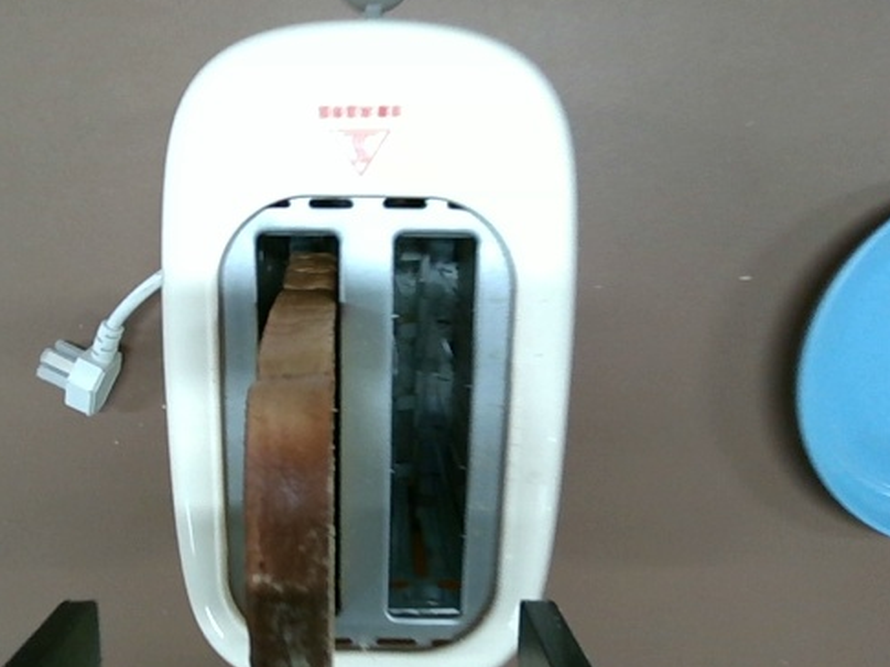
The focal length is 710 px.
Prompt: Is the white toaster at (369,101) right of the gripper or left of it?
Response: Right.

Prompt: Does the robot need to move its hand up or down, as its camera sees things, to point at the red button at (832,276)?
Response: No red button in view.

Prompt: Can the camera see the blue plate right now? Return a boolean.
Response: True

